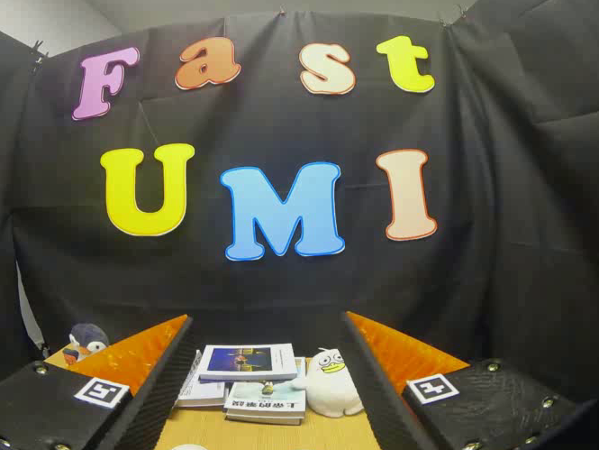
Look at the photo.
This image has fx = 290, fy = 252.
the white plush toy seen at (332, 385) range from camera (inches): 20.8
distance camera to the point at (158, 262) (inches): 34.7
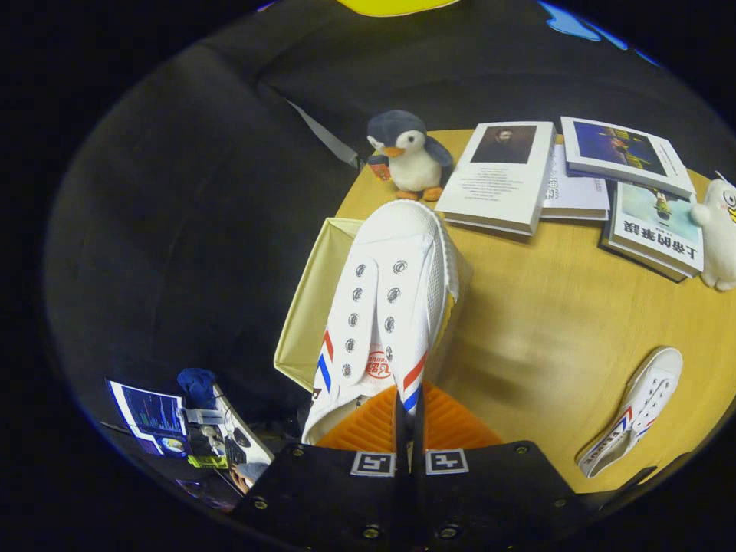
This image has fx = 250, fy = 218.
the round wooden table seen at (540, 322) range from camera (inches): 11.6
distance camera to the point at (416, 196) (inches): 20.3
